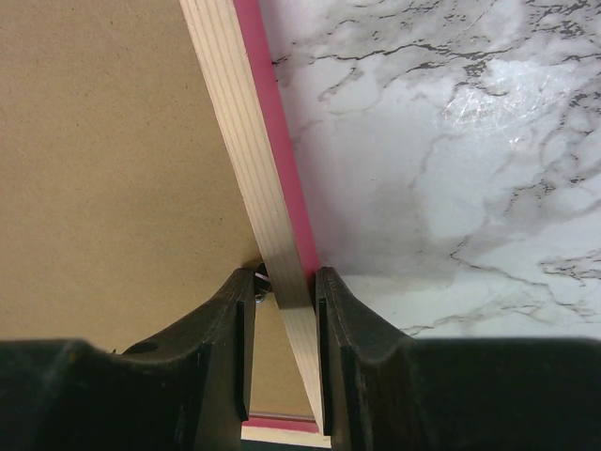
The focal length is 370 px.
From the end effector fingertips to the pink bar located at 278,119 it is 6.2 cm.
